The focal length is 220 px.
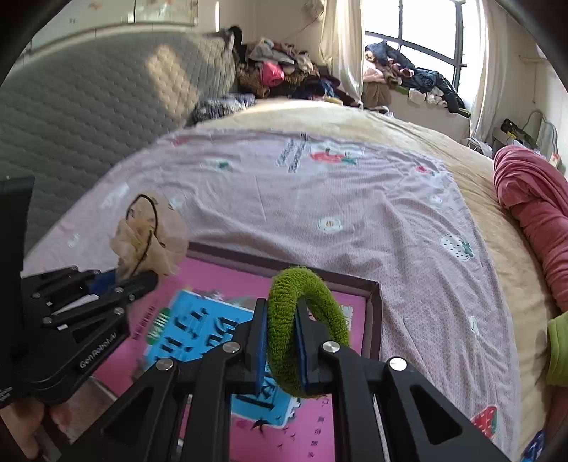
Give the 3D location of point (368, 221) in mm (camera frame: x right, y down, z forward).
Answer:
(135, -42, 320)

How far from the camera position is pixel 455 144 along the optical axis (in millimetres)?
829

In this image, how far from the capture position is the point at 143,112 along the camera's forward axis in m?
0.608

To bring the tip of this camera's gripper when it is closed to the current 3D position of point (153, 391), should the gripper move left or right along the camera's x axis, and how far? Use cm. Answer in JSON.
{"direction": "left", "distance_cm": 4.2}

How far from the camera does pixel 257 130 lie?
622 millimetres

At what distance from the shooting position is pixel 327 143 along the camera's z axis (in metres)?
0.558

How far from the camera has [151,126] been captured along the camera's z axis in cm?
66.6

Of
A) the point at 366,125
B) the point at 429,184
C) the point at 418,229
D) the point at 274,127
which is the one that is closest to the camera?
the point at 418,229

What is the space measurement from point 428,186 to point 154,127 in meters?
0.979

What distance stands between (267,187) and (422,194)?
32.9 cm

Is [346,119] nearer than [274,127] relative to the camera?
No

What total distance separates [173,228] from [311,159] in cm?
39.2

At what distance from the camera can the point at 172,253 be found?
0.609 ft

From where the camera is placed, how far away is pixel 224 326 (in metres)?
0.222

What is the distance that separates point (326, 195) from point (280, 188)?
0.083 metres

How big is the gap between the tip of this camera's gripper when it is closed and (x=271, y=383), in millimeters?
110

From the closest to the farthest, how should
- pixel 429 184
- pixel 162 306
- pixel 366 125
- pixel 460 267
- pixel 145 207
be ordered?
1. pixel 145 207
2. pixel 162 306
3. pixel 460 267
4. pixel 429 184
5. pixel 366 125

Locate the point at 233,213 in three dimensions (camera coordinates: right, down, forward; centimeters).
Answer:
(-7.7, -5.6, 34.1)

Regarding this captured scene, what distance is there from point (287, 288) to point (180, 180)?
0.411 meters

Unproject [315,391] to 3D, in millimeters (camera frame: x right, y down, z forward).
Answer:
(11, 47, 61)

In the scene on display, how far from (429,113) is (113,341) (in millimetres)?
2812

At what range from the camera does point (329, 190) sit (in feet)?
1.245

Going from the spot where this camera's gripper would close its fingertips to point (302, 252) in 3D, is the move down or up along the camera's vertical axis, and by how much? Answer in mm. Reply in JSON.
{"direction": "up", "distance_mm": 31}

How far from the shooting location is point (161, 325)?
0.219m

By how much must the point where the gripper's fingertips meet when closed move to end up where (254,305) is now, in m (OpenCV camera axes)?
(-0.032, 0.028, 0.112)

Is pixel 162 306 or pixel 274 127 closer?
pixel 162 306

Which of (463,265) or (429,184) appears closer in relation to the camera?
(463,265)
